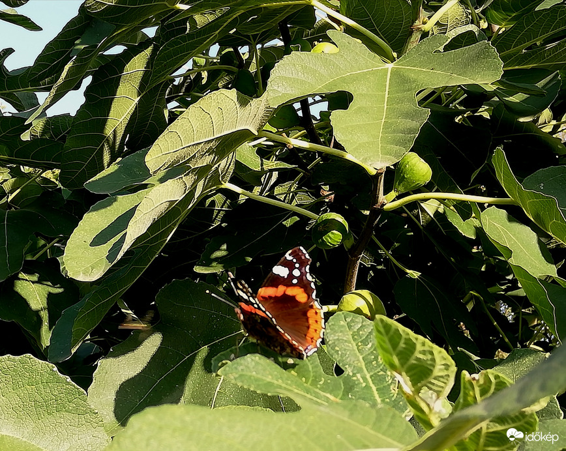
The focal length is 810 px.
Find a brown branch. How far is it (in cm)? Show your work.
Position in the image: (366, 232)
Endpoints: (346, 292), (384, 168)
Apparent span = √((384 - 346)² + (292 - 168)²) = 130 px
Real span ≈ 6.6 cm
Distance from the camera = focal length × real span / apparent span = 810 × 6.6 / 130 = 41.1 cm
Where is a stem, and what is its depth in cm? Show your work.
Position in the image: (448, 196)
Endpoints: (383, 206), (518, 203)
Apparent span = √((518 - 383)² + (206 - 203)²) = 135 px
Real span ≈ 6.6 cm
Distance from the camera = focal length × real span / apparent span = 810 × 6.6 / 135 = 39.6 cm
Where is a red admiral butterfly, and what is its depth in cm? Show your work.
Position in the image: (283, 307)
Endpoints: (285, 254), (287, 353)
Apparent span = √((287 - 285)² + (353 - 254)²) = 99 px
Real span ≈ 4.4 cm
Distance from the camera = focal length × real span / apparent span = 810 × 4.4 / 99 = 36.0 cm
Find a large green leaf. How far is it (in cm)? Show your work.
Position in the image: (380, 89)
Endpoints: (270, 103), (501, 72)
Apparent span = √((501 - 270)² + (103 - 72)²) = 233 px
Real span ≈ 10.1 cm
Distance from the camera = focal length × real span / apparent span = 810 × 10.1 / 233 = 35.1 cm
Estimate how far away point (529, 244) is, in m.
0.41
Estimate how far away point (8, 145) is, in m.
0.52
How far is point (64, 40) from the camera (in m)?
0.44
